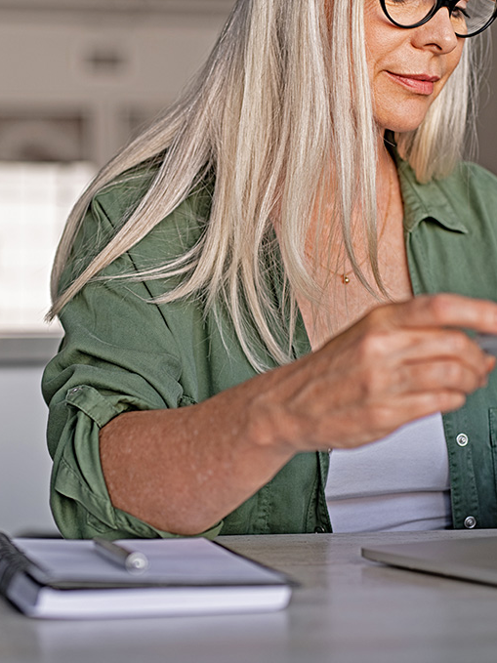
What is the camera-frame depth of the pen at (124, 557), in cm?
87.5
